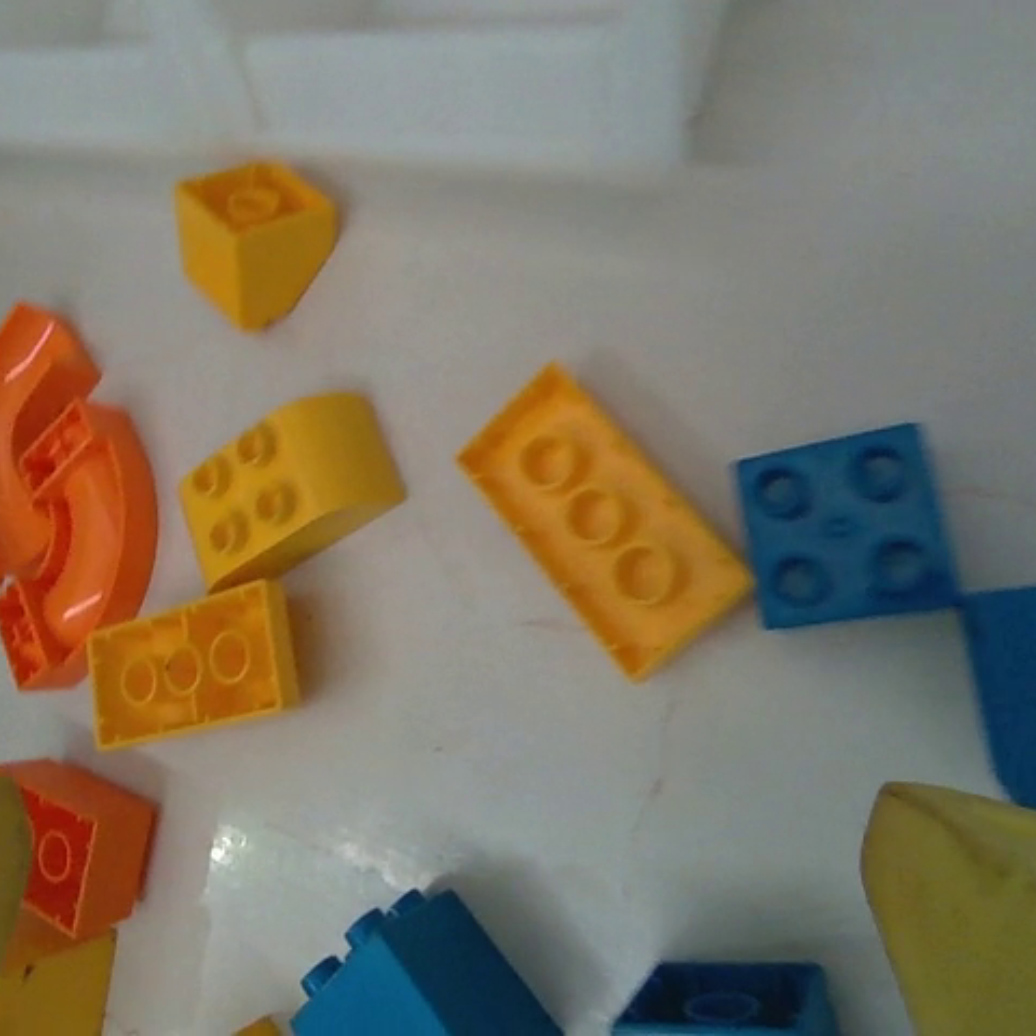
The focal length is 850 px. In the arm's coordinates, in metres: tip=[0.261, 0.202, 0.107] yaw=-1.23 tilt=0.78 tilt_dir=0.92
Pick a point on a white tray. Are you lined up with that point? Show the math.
White tray: at (398, 89)
Spot straight below the gripper: (659, 746)
Error right in the picture ≈ -0.040 m
Error up in the picture ≈ 0.138 m
Picture right, in the arm's axes = (cos(yaw), sin(yaw)) = (cos(-1.23), sin(-1.23)) = (0.334, -0.942)
Picture up, in the arm's axes = (-sin(yaw), cos(yaw)) = (0.942, 0.334)
Move = error right · picture right + error up · picture up = -0.040 · (0.334, -0.942) + 0.138 · (0.942, 0.334) = (0.117, 0.084) m
Goal = tip + move = (0.261, 0.202) + (0.117, 0.084) = (0.378, 0.286) m
Distance to move = √(0.117² + 0.084²) = 0.144 m
Lined up (within 0.02 m)? 0.144 ≥ 0.02, so no
